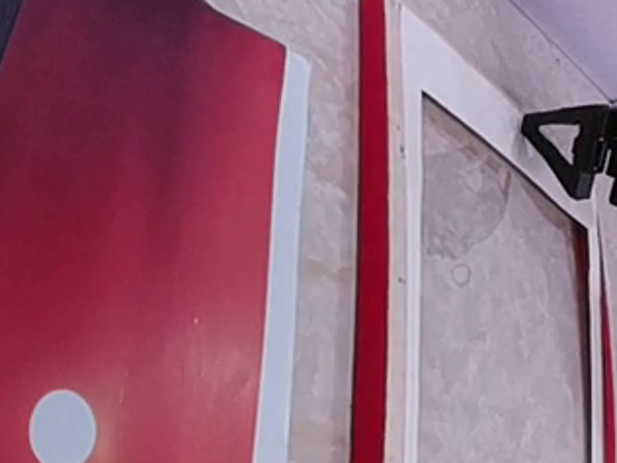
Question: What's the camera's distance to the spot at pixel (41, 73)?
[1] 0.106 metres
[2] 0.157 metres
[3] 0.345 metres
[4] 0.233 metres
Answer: 4

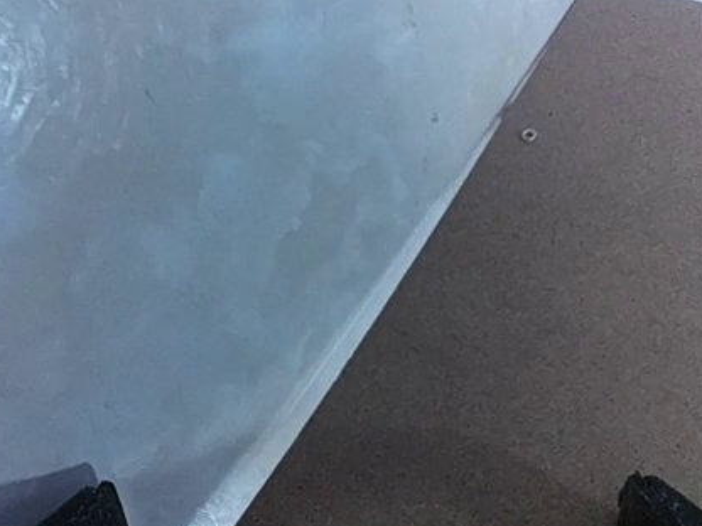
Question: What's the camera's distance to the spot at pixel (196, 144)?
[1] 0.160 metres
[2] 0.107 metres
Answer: 2

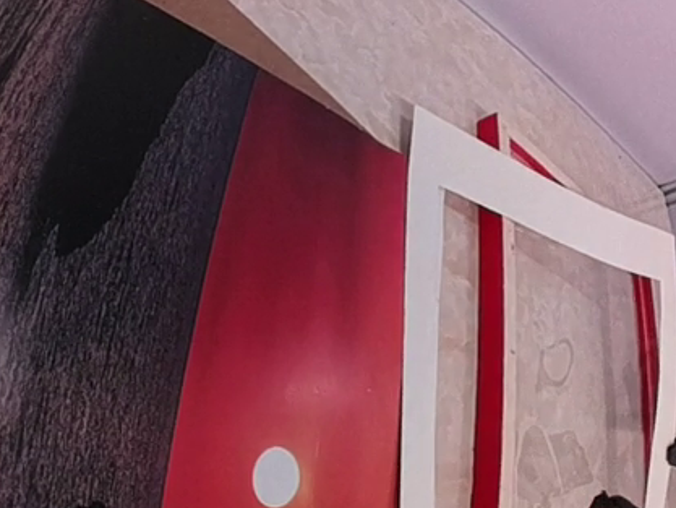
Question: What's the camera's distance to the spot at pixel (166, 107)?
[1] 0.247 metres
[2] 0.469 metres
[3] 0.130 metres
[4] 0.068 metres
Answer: 1

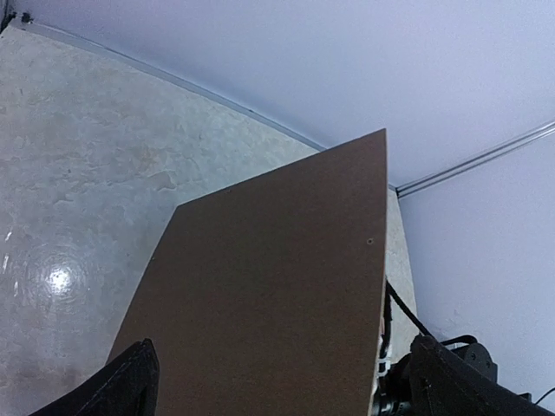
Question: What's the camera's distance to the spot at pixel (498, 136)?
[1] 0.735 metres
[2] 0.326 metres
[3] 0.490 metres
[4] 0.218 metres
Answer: 1

